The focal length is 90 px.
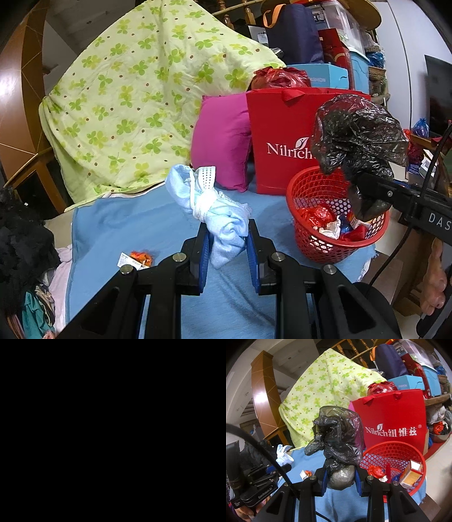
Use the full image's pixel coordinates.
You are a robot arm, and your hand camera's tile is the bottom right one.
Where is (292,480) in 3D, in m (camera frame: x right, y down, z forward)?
(-0.370, 0.328, 0.535)

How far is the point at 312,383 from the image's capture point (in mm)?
1022

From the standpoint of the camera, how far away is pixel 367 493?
0.064m

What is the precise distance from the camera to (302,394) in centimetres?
106.6

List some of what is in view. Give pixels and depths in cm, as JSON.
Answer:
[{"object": "black bag", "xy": [339, 437], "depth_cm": 9.4}]

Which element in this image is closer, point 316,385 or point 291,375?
point 316,385

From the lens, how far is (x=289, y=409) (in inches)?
43.59

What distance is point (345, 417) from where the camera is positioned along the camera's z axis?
98 mm

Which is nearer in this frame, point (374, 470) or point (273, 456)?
point (374, 470)

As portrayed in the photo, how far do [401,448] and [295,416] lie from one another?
1.285 meters

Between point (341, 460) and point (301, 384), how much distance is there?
4.527 ft

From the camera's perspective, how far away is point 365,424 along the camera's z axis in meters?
0.409

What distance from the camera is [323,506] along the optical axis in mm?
281

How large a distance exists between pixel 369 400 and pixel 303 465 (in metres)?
0.717

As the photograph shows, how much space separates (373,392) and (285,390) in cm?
451.7

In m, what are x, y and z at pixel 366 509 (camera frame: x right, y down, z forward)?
(0.096, 0.259, 0.227)

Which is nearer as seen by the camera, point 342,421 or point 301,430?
point 342,421

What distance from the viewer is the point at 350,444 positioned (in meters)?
0.100
